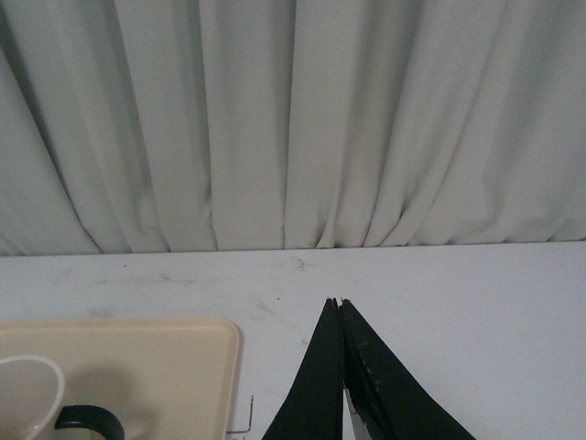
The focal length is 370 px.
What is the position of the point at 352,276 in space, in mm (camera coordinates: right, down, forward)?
(82, 73, 513)

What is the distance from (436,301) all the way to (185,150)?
0.369 m

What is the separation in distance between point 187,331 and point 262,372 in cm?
10.7

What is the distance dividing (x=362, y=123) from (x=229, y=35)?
0.178 metres

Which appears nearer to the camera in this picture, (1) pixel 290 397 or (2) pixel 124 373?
(1) pixel 290 397

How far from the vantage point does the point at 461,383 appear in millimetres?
375

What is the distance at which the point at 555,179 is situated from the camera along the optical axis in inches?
19.24

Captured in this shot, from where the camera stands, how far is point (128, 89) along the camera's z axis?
400 mm

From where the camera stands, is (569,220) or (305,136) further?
(569,220)

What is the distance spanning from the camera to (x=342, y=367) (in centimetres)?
7.4

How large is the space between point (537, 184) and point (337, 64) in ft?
1.085

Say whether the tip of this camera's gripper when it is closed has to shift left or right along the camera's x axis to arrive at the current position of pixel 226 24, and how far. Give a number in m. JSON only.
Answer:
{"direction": "left", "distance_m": 0.073}

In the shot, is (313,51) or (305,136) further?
(305,136)

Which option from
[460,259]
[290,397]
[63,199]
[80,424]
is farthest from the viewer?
[460,259]

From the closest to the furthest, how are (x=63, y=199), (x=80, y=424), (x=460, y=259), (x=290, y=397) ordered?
(x=290, y=397)
(x=80, y=424)
(x=63, y=199)
(x=460, y=259)

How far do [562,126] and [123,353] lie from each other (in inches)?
22.88

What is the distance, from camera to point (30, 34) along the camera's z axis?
36.8 centimetres

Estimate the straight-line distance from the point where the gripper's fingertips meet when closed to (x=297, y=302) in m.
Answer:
0.377

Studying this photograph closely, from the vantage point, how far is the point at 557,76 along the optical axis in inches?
16.01

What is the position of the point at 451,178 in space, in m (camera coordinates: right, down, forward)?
(0.211, -0.062, 0.485)

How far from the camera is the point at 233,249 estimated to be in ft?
1.823

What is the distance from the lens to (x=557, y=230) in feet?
1.846

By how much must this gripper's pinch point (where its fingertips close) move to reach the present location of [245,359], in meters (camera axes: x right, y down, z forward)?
(-0.060, 0.125, 0.297)

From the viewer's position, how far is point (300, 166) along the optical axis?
1.476 ft

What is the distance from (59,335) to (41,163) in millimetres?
208

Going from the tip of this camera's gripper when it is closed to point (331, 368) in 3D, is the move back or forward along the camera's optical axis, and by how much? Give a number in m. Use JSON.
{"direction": "back", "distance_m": 0.029}

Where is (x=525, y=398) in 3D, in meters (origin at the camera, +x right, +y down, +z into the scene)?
(0.231, 0.173, 0.360)
